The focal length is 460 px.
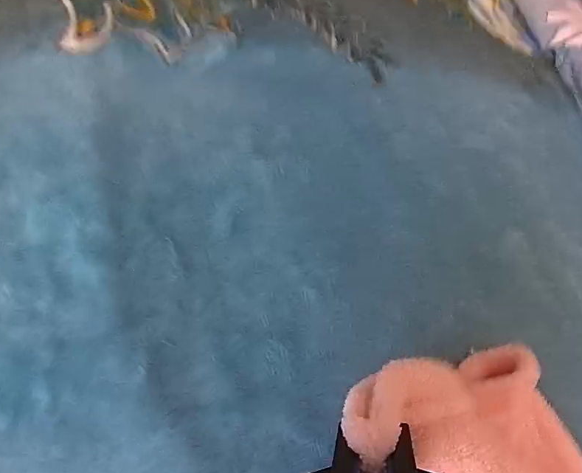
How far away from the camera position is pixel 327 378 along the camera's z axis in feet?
0.501

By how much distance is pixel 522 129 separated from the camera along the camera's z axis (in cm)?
33.3

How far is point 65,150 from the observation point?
15.0 centimetres

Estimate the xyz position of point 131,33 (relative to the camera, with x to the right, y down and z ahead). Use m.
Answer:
(-0.077, -0.097, 0.188)

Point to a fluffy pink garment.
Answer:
(498,446)

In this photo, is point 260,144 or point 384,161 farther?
point 384,161

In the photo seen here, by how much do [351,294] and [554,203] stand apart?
8.69 inches

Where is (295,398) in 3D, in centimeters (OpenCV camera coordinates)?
(0.1, 5.4, 14.5)

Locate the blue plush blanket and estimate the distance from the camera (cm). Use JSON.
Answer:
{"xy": [210, 254], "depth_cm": 15.7}

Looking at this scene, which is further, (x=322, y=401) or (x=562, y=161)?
(x=562, y=161)

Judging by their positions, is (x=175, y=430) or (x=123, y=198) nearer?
(x=175, y=430)

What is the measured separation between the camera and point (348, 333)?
16.6 centimetres

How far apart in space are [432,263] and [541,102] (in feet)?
0.997

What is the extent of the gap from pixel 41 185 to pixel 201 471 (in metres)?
0.109

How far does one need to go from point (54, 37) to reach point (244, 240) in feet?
0.429

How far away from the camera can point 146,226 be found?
0.151 meters

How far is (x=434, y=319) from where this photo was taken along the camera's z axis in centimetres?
18.8

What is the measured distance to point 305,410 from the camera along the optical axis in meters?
0.144

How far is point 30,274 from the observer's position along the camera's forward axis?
0.127 metres
